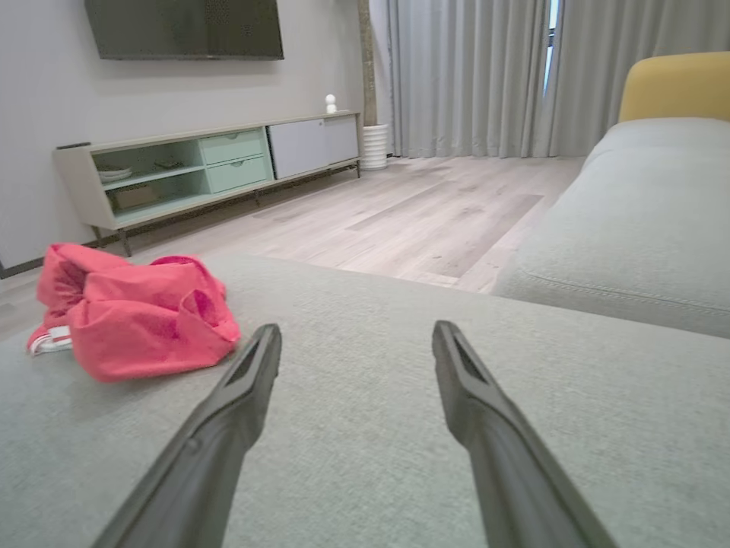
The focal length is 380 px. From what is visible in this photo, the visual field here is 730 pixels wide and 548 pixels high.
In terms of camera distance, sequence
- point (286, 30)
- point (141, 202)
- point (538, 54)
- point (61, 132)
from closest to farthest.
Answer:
point (61, 132) < point (141, 202) < point (286, 30) < point (538, 54)

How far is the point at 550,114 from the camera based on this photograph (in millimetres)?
3131

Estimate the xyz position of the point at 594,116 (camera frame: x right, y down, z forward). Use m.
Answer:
(1.748, -1.195, 2.982)

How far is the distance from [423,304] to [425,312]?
0.066ft

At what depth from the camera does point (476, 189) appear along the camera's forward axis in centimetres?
239.7

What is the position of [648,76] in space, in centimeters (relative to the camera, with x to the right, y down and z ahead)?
(152.6, -106.3, 209.9)

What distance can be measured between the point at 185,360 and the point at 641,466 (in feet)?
0.961

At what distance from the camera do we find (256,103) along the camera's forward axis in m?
2.599

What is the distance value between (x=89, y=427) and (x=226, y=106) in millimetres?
2569

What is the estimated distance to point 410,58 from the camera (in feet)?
11.724

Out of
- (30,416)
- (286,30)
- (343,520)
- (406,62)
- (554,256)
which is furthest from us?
(406,62)

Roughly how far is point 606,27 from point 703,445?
351.4 centimetres

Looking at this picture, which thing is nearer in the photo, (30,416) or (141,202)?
(30,416)

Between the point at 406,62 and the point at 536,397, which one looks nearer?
the point at 536,397

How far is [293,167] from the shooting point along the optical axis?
8.111ft

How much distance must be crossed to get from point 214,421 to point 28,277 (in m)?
2.204

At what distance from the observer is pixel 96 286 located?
284 mm

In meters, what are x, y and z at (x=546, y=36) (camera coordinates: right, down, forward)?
(1.373, -1.800, 2.984)

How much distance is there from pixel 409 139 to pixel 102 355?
3.891 m

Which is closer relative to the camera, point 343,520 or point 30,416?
point 343,520

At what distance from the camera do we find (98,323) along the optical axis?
0.253 m

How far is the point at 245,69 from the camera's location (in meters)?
2.489

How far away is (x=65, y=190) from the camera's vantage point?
5.834ft
